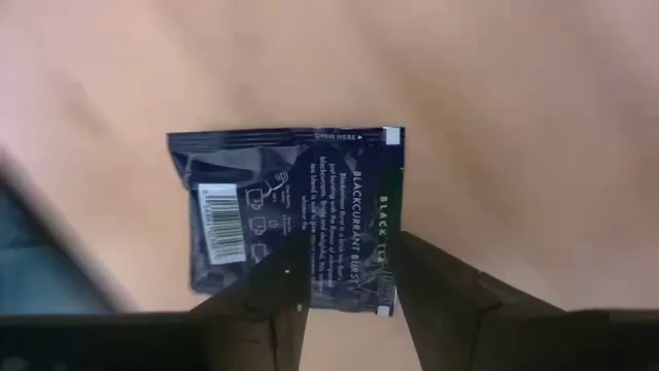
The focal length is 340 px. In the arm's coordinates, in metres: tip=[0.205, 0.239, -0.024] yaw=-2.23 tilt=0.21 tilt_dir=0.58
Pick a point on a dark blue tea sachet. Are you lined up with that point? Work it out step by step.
Dark blue tea sachet: at (293, 223)
Where the gripper would land: (358, 244)
Error right in the picture ~ -0.018 m
Error up in the picture ~ 0.012 m
Picture right, in the arm's axes = (cos(yaw), sin(yaw)) = (cos(-2.23), sin(-2.23)) = (-0.612, -0.790)
Picture up, in the arm's axes = (-sin(yaw), cos(yaw)) = (0.790, -0.612)
Move = error right * picture right + error up * picture up = -0.018 * (-0.612, -0.790) + 0.012 * (0.790, -0.612) = (0.020, 0.007) m
New position = tip + move = (0.205, 0.239) + (0.020, 0.007) = (0.225, 0.246) m
Distance to move = sqrt(0.020**2 + 0.007**2) = 0.021 m
Lined up (within 0.02 m)? 0.021 >= 0.02, so no
